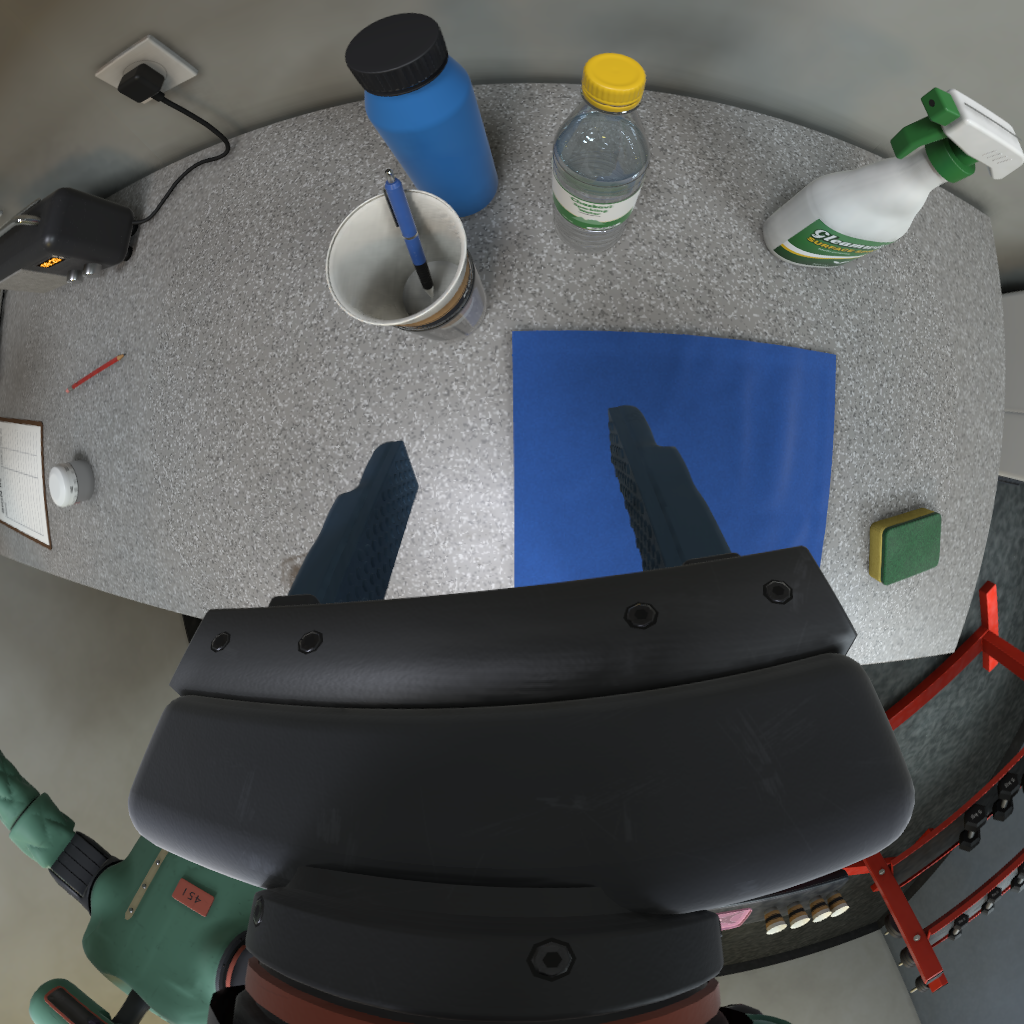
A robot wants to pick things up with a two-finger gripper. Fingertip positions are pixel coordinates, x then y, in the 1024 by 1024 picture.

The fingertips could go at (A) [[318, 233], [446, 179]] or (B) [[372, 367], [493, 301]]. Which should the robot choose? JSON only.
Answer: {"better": "A", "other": "slips"}

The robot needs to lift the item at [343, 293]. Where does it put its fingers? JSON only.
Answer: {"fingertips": [[318, 252], [447, 190]]}

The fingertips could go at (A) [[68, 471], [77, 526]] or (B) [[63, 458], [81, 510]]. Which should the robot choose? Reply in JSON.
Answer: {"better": "B", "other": "finger_hits_object"}

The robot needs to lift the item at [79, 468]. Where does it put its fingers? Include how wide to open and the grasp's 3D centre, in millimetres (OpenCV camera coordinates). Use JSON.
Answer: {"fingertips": [[68, 454], [77, 510]], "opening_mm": 82, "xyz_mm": [-631, -42, 433]}

